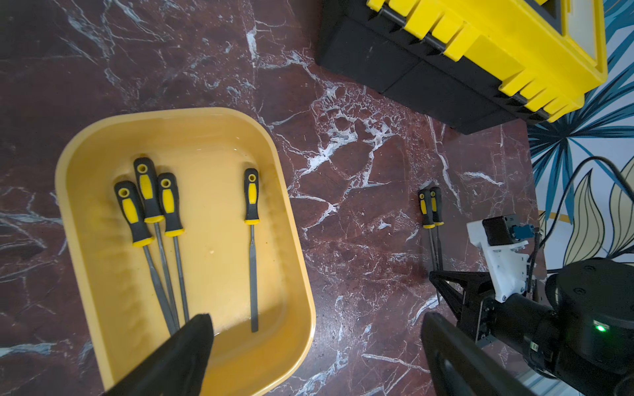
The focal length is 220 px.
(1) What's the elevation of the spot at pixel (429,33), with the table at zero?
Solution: 13.5 cm
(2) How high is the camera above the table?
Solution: 28.1 cm
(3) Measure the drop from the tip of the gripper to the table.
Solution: 18.9 cm
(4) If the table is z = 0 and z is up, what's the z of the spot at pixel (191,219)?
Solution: 0.0 cm
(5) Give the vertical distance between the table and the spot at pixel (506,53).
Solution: 15.6 cm
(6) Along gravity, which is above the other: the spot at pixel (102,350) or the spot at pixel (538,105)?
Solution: the spot at pixel (538,105)
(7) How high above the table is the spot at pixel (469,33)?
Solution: 15.2 cm
